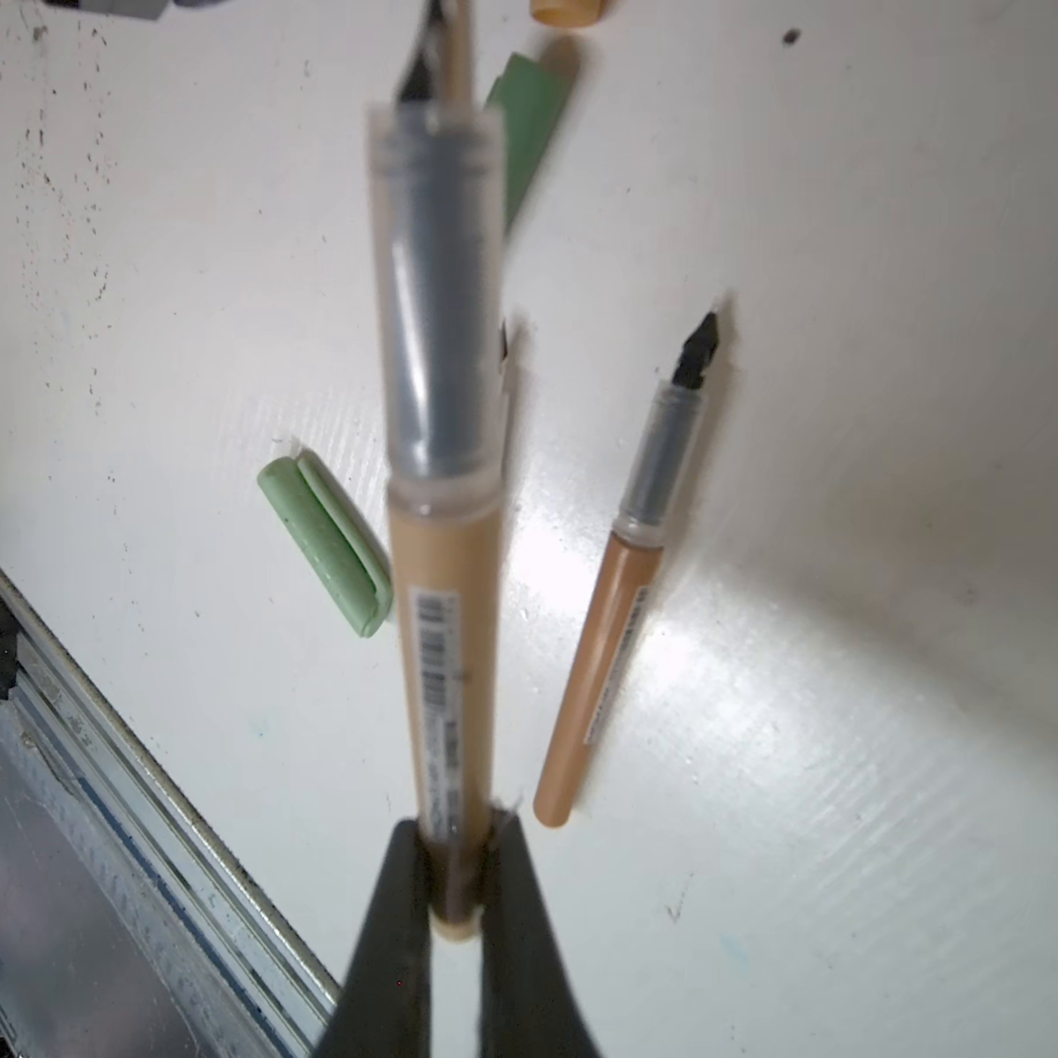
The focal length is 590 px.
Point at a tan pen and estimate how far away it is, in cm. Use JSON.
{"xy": [634, 556], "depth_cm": 12.6}
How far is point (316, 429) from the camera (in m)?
0.183
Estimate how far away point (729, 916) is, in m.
0.144
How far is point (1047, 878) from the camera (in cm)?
10.8
